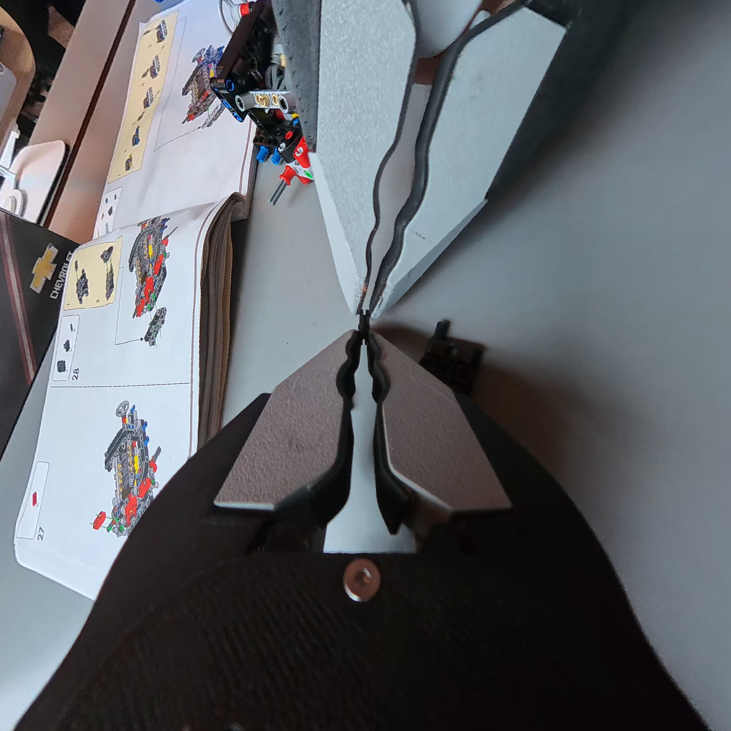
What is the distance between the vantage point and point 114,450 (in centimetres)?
21.3

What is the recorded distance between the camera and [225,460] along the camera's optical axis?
0.074m

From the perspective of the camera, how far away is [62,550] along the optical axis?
21.7cm

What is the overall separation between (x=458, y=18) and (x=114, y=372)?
0.275 meters

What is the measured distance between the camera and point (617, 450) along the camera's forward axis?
4.24 inches

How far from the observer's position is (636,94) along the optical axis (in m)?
0.128

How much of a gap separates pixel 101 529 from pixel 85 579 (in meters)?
0.032

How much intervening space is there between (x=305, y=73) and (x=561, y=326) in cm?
12.1

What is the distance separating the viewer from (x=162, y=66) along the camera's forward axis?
30.3cm

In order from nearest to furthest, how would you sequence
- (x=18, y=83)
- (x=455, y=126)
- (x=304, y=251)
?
(x=455, y=126) → (x=304, y=251) → (x=18, y=83)

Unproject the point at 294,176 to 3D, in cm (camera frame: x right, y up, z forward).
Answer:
(-4.6, 12.4, 20.1)

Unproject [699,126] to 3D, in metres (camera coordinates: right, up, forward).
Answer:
(0.127, 0.091, 0.117)

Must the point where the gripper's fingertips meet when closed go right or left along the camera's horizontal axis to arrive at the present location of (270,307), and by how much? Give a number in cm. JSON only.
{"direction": "left", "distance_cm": 5.7}

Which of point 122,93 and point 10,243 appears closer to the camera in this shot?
point 10,243

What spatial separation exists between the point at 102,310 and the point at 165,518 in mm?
265

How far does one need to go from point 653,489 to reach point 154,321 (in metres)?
0.268

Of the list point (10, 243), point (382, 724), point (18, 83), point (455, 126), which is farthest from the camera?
point (18, 83)

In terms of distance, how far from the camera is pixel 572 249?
0.414 ft

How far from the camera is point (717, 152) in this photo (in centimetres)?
11.3

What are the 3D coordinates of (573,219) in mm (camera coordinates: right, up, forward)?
(87, 61, 128)

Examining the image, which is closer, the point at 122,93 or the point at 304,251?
the point at 304,251

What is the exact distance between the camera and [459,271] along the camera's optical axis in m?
0.144

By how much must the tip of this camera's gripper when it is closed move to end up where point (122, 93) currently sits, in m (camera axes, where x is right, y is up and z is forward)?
(-0.270, 0.287, 0.188)

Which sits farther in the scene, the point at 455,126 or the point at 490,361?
the point at 490,361

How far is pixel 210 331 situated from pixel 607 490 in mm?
207

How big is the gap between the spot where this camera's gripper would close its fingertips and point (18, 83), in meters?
0.467

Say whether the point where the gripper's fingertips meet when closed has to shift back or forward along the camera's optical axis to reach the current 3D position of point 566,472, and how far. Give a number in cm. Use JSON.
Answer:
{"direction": "back", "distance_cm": 4.0}
